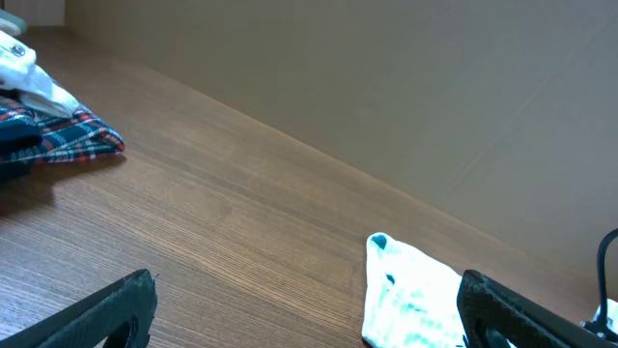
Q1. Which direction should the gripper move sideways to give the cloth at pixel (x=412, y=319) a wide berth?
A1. Left.

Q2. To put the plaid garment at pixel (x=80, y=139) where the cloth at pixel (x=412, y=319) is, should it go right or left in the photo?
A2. Right.

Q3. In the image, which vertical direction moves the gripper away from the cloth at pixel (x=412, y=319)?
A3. Up.

